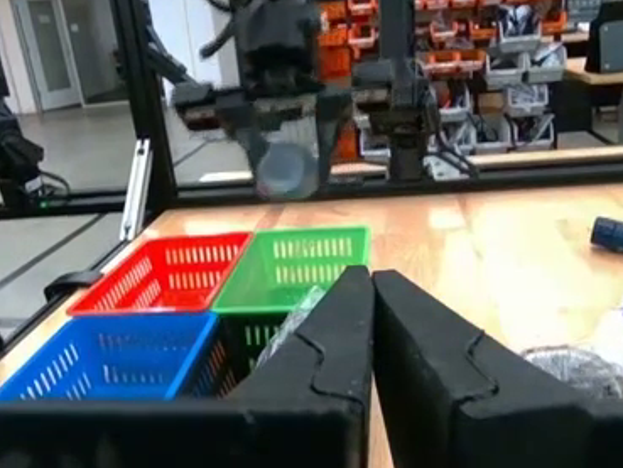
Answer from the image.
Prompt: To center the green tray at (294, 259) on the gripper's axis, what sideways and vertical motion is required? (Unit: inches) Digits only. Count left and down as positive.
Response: [+1.2, +7.4]

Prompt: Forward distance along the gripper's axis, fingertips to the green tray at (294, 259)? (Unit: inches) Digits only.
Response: 14.6

